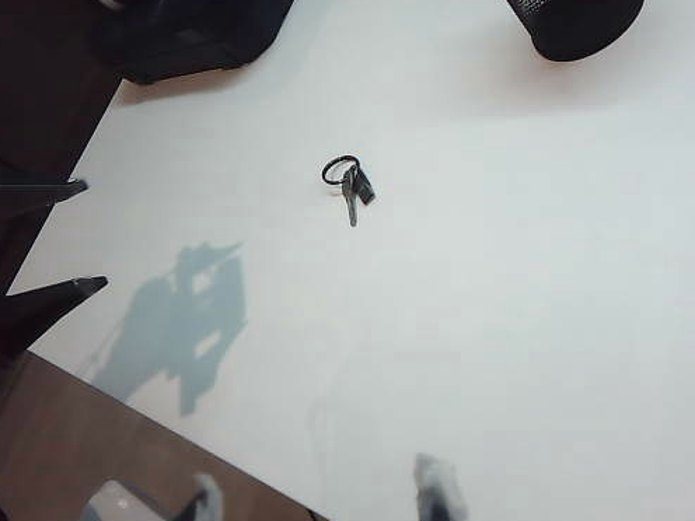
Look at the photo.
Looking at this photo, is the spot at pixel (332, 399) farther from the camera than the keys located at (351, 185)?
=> No
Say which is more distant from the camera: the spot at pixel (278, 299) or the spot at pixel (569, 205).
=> The spot at pixel (278, 299)
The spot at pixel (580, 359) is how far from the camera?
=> Roughly 35 cm
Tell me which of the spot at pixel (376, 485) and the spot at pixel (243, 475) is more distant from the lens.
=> The spot at pixel (243, 475)
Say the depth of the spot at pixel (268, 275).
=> Roughly 58 cm
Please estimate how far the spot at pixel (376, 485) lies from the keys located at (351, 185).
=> Roughly 25 cm
